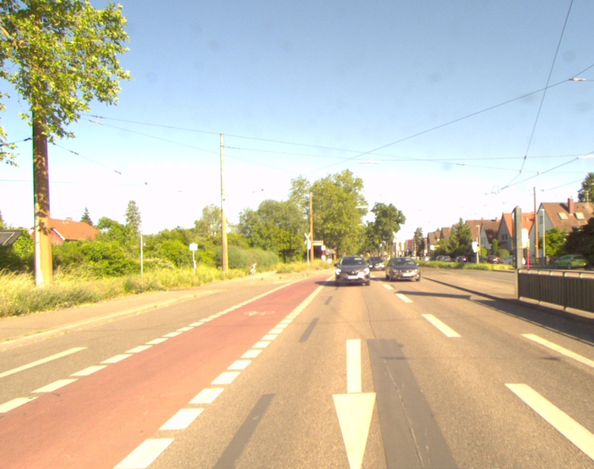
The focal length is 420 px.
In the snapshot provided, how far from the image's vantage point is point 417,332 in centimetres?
861

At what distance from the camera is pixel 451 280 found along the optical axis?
75.3 feet

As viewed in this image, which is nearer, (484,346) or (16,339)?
(484,346)

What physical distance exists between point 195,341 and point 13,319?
6.17 meters

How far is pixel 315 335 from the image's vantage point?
9016mm

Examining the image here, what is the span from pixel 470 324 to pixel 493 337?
157 cm

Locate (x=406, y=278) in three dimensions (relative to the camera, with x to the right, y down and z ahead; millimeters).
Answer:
(6725, 2650, 24769)

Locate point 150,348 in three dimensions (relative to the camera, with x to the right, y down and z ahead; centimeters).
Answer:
(-282, 226, 874)

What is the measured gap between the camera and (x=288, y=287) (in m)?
22.6

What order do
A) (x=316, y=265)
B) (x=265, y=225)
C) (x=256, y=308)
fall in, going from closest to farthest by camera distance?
1. (x=256, y=308)
2. (x=316, y=265)
3. (x=265, y=225)

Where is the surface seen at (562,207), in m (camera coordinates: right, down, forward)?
(43.33, -4.43, 64.11)

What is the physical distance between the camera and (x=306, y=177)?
80.2 m

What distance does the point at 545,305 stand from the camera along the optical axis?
10.3 m

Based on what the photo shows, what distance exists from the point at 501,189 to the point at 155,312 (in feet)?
59.7

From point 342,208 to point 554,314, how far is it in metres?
65.6

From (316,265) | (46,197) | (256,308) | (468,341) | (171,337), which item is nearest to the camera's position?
(468,341)

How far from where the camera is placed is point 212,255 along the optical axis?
4351 cm

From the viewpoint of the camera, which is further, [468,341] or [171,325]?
[171,325]

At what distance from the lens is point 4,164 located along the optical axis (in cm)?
1288

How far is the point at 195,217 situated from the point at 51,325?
67224mm

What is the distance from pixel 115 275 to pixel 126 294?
31.7ft

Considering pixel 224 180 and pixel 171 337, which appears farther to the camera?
pixel 224 180

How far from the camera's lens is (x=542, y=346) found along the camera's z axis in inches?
263
